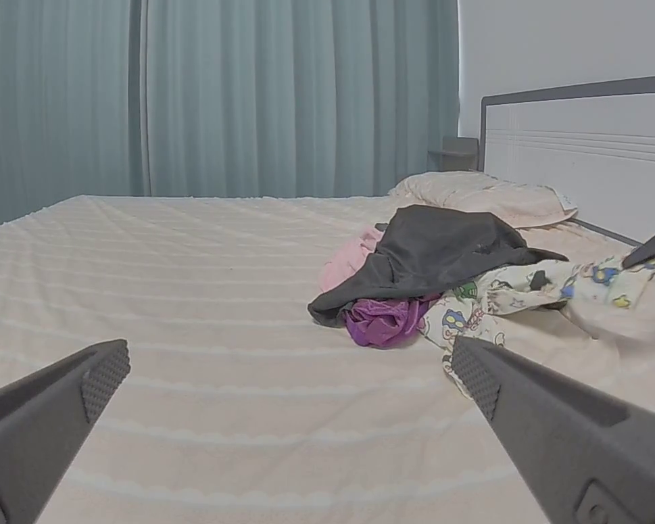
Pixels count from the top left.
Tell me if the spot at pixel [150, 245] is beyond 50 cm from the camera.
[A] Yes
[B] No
[A] Yes
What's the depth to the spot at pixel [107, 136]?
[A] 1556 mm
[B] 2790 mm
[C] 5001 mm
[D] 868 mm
[A] 1556 mm
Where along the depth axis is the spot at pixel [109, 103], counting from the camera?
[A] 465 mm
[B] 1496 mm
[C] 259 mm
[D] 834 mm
[B] 1496 mm
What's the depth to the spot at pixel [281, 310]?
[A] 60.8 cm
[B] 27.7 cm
[A] 60.8 cm
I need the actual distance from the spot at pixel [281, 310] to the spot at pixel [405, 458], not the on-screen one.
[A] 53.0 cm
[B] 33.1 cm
[B] 33.1 cm
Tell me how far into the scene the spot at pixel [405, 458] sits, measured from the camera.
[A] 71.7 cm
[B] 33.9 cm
[B] 33.9 cm
